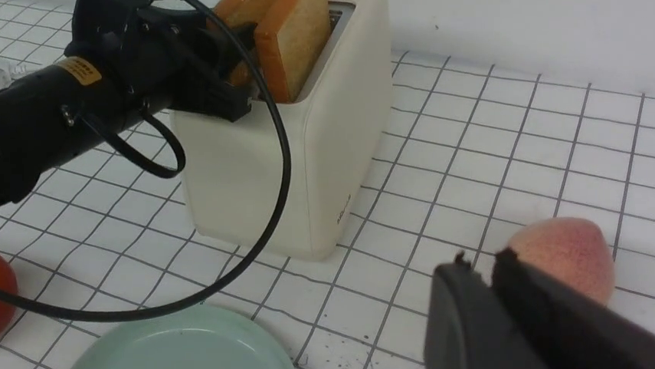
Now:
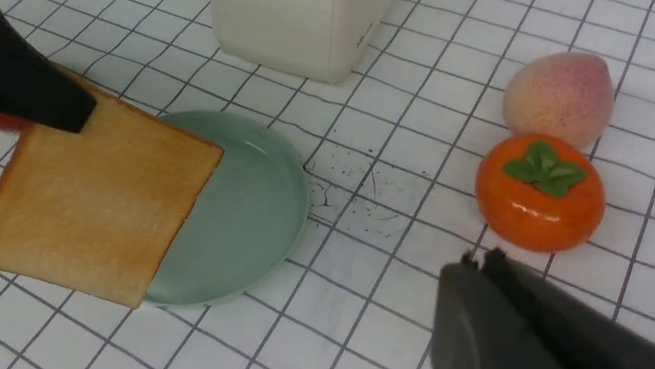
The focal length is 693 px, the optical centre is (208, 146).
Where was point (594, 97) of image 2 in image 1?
[593, 268]
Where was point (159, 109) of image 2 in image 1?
[137, 303]
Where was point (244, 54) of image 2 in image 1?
[222, 236]
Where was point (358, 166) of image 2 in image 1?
[355, 357]
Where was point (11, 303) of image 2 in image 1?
out of view
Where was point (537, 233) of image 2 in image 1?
out of view
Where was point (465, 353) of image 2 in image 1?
on the gripper
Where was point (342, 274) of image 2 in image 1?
out of view
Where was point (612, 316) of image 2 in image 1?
out of view
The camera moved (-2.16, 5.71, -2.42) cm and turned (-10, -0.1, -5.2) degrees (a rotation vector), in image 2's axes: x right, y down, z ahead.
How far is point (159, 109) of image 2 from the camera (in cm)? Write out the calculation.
Same point in image 1: (137, 303)
Lens distortion: small
Without the rotation = (137, 303) rotated by (10, 0.1, 5.2) degrees = (132, 173)
Shift in y = 173 - 109 = 64 px
Pixels from centre = 173 - 146 = 27 px
Depth = (focal length * move down - pixels from centre * move ahead) / shift = (693 * 5.71 - 27 * (-2.42)) / 64 = (3957.03 - (-65.34)) / 64 = 4022.37 / 64 = 62.8 cm
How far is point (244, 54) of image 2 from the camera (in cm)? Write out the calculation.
Same point in image 1: (222, 236)
Lens distortion: small
Without the rotation = (222, 236) rotated by (10, 0.1, 5.2) degrees = (220, 116)
Shift in y = 116 - 54 = 62 px
Pixels from centre = 116 - 146 = -30 px
Depth = (focal length * move down - pixels from centre * move ahead) / shift = (693 * 5.71 - (-30) * (-2.42)) / 62 = (3957.03 - 72.6) / 62 = 3884.43 / 62 = 62.7 cm
